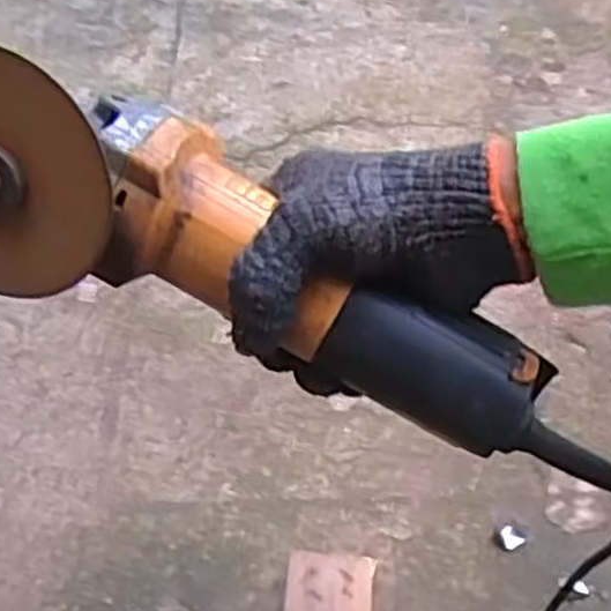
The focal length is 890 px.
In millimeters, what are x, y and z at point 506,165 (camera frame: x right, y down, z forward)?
(78, -54, 344)

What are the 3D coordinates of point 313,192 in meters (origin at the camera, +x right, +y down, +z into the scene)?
(0.003, -0.045, 0.354)

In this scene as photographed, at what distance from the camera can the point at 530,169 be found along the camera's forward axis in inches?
13.44

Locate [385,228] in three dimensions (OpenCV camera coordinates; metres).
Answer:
(0.031, -0.030, 0.345)

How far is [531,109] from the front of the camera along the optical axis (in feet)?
3.801

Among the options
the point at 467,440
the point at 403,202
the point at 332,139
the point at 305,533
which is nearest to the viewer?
the point at 403,202

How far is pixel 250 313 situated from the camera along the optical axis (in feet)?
1.162

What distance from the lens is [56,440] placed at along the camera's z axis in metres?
0.749

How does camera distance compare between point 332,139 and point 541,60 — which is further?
point 541,60

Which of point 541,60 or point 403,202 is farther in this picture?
point 541,60

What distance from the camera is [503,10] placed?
1348mm

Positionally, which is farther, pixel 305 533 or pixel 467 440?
pixel 305 533

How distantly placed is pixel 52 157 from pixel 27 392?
1.592 ft

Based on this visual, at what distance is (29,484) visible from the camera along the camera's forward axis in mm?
715

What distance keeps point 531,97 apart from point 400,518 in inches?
26.96

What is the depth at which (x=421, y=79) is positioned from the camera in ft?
3.939

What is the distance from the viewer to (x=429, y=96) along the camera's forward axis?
1.166 meters

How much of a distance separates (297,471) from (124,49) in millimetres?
753

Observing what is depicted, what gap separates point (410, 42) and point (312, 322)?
1005 mm

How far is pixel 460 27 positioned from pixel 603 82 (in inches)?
9.16

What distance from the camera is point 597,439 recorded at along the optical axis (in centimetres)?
75.7

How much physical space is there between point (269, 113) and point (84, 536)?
624mm

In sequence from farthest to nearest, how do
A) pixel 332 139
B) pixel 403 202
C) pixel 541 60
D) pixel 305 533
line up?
1. pixel 541 60
2. pixel 332 139
3. pixel 305 533
4. pixel 403 202
